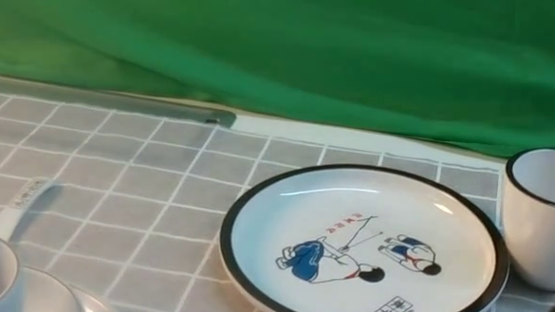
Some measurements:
At what distance from the camera does the point at x=181, y=148 appear? Answer: about 71.4cm
If I'm looking through this camera, how far away is the point at x=270, y=10? Answer: about 73.4cm
What's the camera depth reading for the point at x=538, y=214? Answer: about 52.4cm
Which is more close to camera, the point at x=203, y=166 or the point at x=181, y=284? Answer: the point at x=181, y=284
i need the depth for the point at x=449, y=177 Answer: about 68.6cm
how far away is the point at x=534, y=84 from the point at x=181, y=284 Answer: about 33.6cm
Estimate how far from the lens the point at x=534, y=84 is. Answer: about 70.0cm
